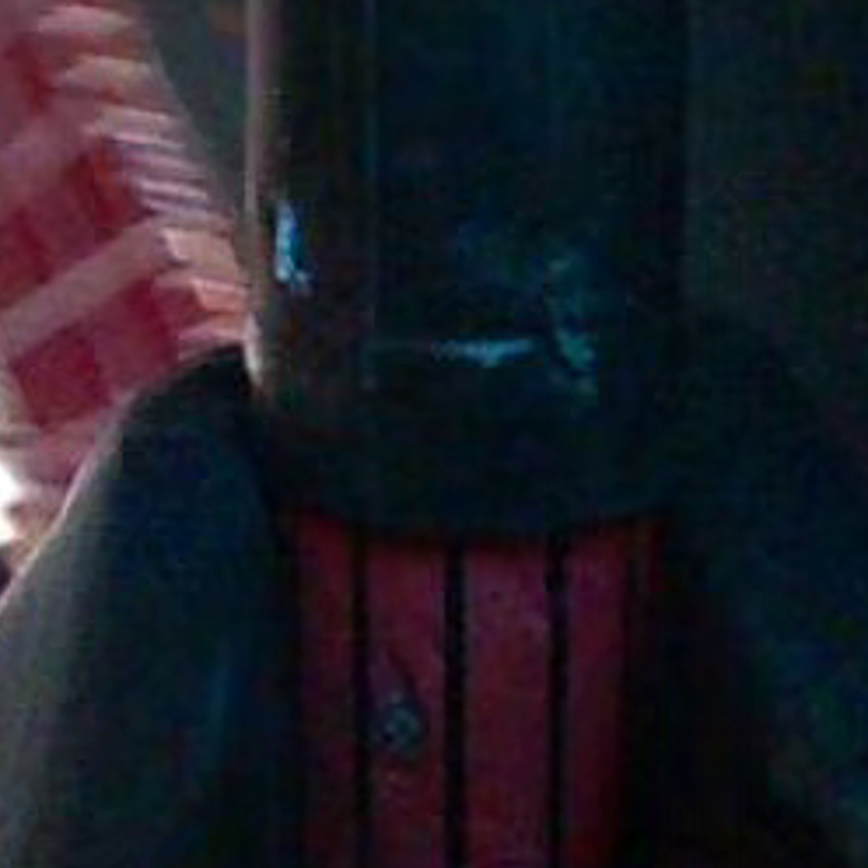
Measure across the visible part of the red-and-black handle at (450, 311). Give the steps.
Physical size: about 2.0 cm
Edges: (255, 309), (675, 314)
Size in the image = sqrt((675 - 255)^2 + (314 - 309)^2) = 420 px
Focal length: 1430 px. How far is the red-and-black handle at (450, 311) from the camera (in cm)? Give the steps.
Depth = focal length * physical size / size in the image = 1430 * 2.0 / 420 = 6.8 cm
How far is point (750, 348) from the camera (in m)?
0.076
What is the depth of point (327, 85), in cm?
6.5
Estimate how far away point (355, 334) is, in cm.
6.6
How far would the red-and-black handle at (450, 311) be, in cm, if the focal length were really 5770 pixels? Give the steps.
Depth = focal length * physical size / size in the image = 5770 * 2.0 / 420 = 27.5 cm
